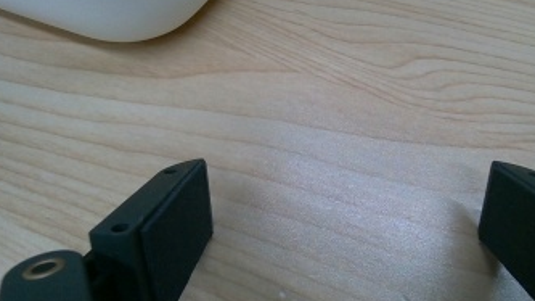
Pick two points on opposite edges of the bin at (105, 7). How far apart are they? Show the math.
True size: about 7.9 cm
Opposite edges: (0, 8), (200, 8)
Apparent size = 200 - 0 = 200 px
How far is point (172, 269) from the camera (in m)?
0.07
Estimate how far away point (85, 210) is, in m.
0.11
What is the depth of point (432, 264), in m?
0.10
